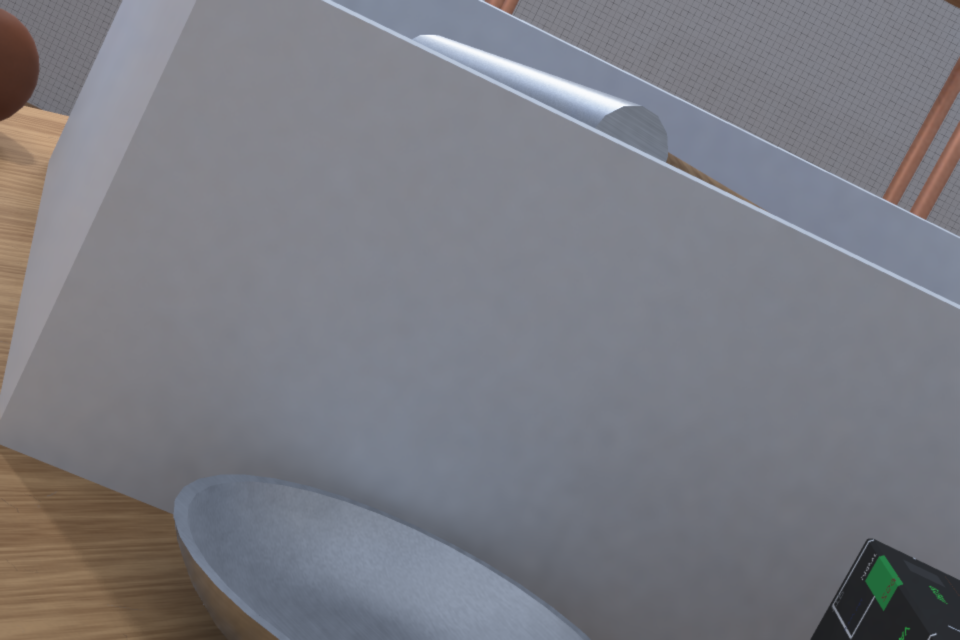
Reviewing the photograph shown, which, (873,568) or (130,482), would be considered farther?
(130,482)

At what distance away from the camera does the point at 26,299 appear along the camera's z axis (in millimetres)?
543

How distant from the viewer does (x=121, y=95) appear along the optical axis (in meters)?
0.530

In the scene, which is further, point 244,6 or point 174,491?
point 174,491

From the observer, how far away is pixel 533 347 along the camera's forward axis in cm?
47.2

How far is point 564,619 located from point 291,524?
6.5cm

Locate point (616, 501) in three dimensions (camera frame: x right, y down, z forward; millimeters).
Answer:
(32, 43, 486)

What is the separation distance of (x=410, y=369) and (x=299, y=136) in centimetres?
6.0

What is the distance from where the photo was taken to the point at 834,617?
43.2 cm

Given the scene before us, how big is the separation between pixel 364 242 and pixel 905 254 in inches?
15.16

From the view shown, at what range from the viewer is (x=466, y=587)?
0.468 metres

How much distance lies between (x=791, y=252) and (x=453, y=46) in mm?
169

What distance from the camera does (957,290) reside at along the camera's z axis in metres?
0.801

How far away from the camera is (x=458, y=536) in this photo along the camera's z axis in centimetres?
48.2

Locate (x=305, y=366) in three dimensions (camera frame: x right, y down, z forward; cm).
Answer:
(-3.9, 1.0, 46.4)

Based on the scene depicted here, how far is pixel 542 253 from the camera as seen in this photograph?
466 millimetres

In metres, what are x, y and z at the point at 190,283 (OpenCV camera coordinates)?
(-0.064, -0.008, 0.455)

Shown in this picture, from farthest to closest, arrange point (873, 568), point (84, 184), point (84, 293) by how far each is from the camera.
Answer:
point (84, 184) → point (84, 293) → point (873, 568)

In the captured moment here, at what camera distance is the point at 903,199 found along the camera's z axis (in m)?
4.124

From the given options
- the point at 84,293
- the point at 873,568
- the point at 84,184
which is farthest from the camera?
the point at 84,184

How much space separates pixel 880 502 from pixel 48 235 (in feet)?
0.778

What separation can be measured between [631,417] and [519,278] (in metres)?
0.044
